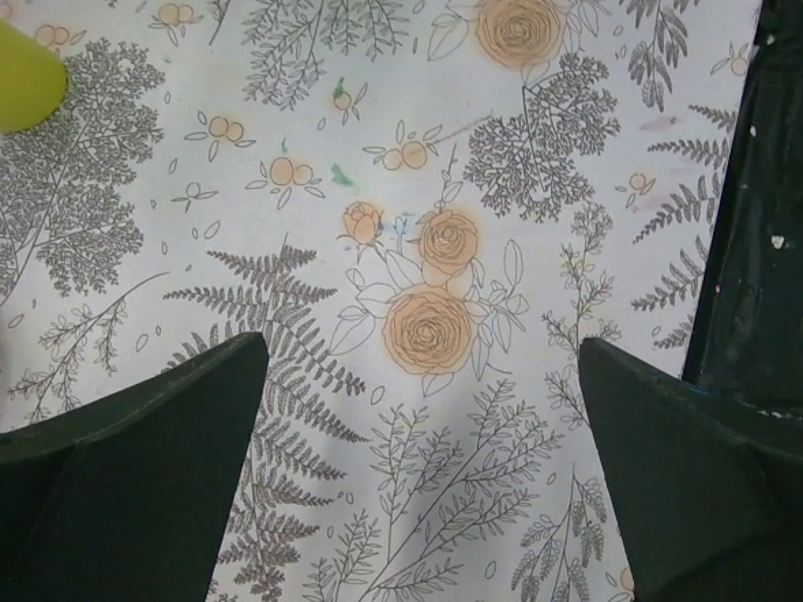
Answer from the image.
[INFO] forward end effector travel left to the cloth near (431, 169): 4 inches.
